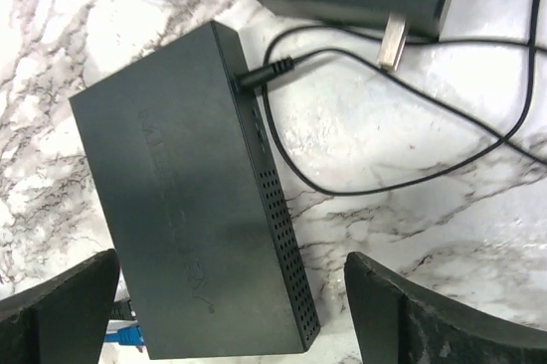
Q1. Tell me how far into the scene the adapter located at <177, 148> sits, measured from the camera. Roughly is fine. Say it as you would aloud.
A1. nineteen centimetres

Q2. Quick question, how long is the adapter located at <177, 148>? Roughly is fine. Say it as you would aloud.
A2. sixteen centimetres

